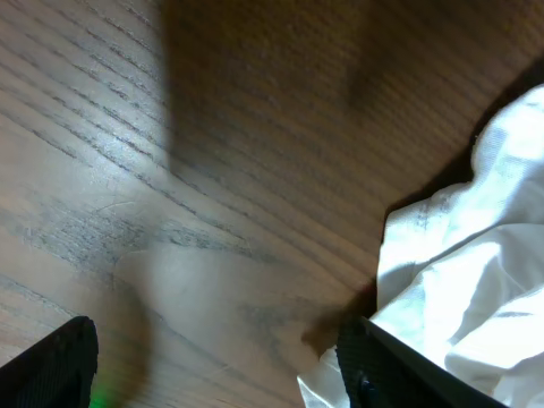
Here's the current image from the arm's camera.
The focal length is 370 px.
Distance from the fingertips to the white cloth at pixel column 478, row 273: 115 millimetres.
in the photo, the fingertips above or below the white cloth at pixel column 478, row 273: Below.
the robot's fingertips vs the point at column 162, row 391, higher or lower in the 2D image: Higher.
